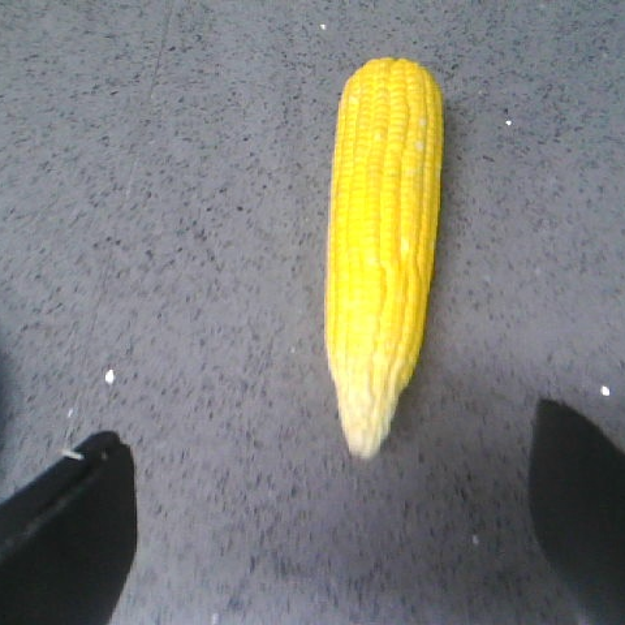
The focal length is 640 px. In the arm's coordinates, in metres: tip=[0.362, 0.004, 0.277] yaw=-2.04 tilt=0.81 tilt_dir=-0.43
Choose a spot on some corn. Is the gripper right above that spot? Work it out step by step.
Corn: pixel (389, 120)
Spot straight below the gripper: (355, 549)
Error right in the picture: about 0.022 m
Error up in the picture: about 0.176 m
Picture right, in the arm's axes = (cos(yaw), sin(yaw)) = (cos(-2.04), sin(-2.04)) = (-0.452, -0.892)
Picture up, in the arm's axes = (-sin(yaw), cos(yaw)) = (0.892, -0.452)
Move = error right * picture right + error up * picture up = 0.022 * (-0.452, -0.892) + 0.176 * (0.892, -0.452) = (0.147, -0.099) m
Goal = tip + move = (0.362, 0.004) + (0.147, -0.099) = (0.509, -0.095) m
Length of the move = sqrt(0.147^2 + (-0.099)^2) = 0.177 m
Lined up (within 0.02 m)? 0.177 >= 0.02, so no
